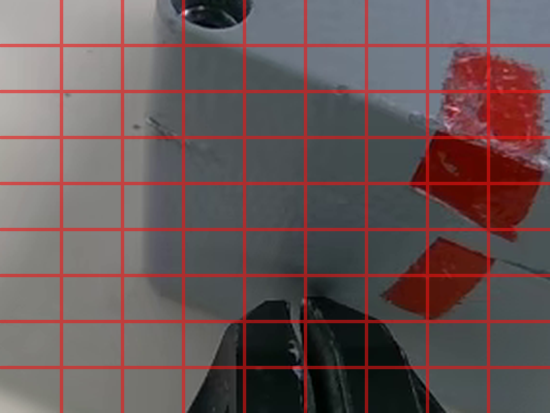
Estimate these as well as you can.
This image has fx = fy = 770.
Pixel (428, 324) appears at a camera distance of 9.3 cm.
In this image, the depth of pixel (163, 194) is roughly 8.9 cm.
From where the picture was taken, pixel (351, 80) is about 6.9 cm away.
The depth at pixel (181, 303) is 11.4 cm.
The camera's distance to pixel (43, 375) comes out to 10.5 cm.
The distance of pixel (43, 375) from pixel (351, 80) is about 6.4 cm.
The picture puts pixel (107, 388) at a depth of 10.5 cm.
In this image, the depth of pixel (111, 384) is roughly 10.6 cm.
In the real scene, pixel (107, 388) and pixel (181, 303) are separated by 1.7 cm, point to point.
